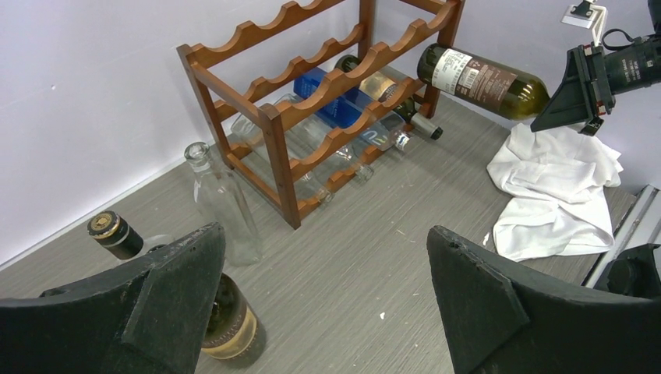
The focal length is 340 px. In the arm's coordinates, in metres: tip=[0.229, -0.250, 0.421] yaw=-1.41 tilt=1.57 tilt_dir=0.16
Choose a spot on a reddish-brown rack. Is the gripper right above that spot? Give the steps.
Reddish-brown rack: at (312, 102)
Where the gripper would land: below the picture
Gap right in the picture ≈ -0.025 m
Gap up in the picture ≈ 0.300 m
Picture right, in the arm's axes = (cos(yaw), sin(yaw)) = (cos(-1.41), sin(-1.41)) = (0.160, -0.987)
Picture up, in the arm's axes = (-sin(yaw), cos(yaw)) = (0.987, 0.160)
Move = gap right * picture right + gap up * picture up = -0.025 * (0.160, -0.987) + 0.300 * (0.987, 0.160) = (0.292, 0.073) m
New position = tip + move = (0.229, -0.250) + (0.292, 0.073) = (0.521, -0.177) m
Distance to move = sqrt(0.292^2 + 0.073^2) = 0.301 m
Lined up (within 0.02 m)? 0.301 >= 0.02, so no
